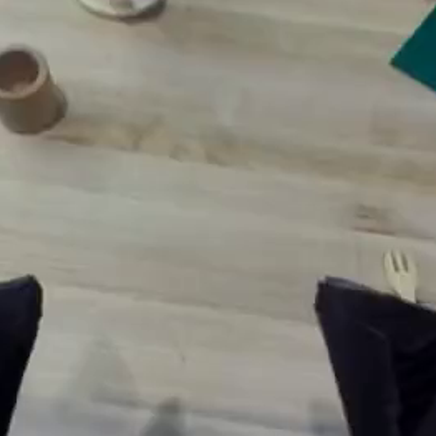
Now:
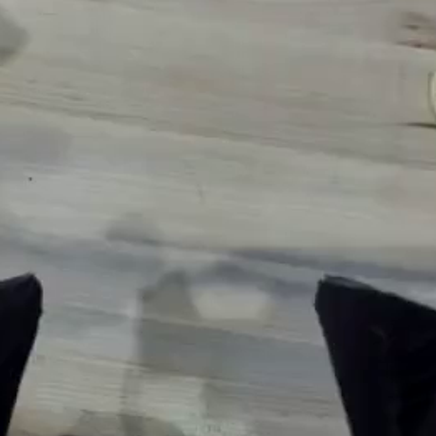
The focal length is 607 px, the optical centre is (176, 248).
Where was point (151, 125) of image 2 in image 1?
[137, 295]
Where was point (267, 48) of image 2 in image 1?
[240, 231]
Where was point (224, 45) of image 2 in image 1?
[203, 228]
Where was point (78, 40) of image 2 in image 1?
[75, 222]
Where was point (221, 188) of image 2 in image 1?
[201, 352]
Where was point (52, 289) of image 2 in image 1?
out of view
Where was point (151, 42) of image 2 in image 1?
[139, 225]
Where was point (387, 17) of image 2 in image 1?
[341, 208]
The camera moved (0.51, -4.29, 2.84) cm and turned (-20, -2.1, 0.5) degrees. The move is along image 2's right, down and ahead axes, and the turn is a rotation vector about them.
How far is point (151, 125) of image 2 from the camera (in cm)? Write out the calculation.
In image 1: (137, 295)
Lens distortion: small
Corrected for the turn = (137, 295) rotated by (20, 2.1, -0.5) degrees = (158, 79)
Parallax in y = 79 − 125 = -46 px
Pixels from centre = 79 − 248 = -169 px
Depth = (focal length × move down − pixels from centre × move ahead) ÷ parallax = (607 × (-4.29) − (-169) × 2.84) ÷ (-46) = (-2604.03 − (-479.96)) ÷ (-46) = -2124.07 ÷ (-46) = 46.2 cm
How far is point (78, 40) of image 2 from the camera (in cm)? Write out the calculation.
In image 1: (75, 222)
Lens distortion: small
Corrected for the turn = (75, 222) rotated by (20, 2.1, -0.5) degrees = (90, -1)
Parallax in y = -1 − 40 = -41 px
Pixels from centre = -1 − 248 = -249 px
Depth = (focal length × move down − pixels from centre × move ahead) ÷ parallax = (607 × (-4.29) − (-249) × 2.84) ÷ (-41) = (-2604.03 − (-707.16)) ÷ (-41) = -1896.87 ÷ (-41) = 46.3 cm
